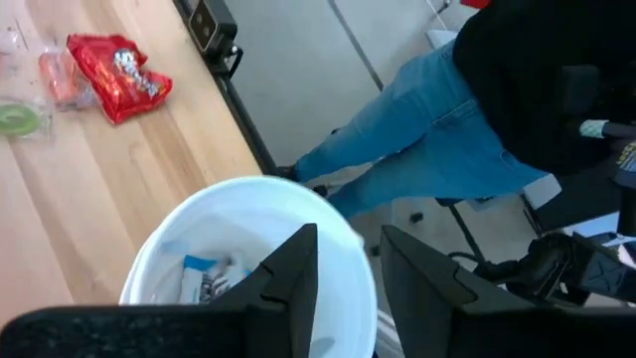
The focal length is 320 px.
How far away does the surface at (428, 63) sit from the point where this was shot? Its depth is about 68.7 centimetres.
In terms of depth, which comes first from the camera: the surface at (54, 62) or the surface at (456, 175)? That's the surface at (54, 62).
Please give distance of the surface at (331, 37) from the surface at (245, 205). The distance is about 218.1 centimetres.
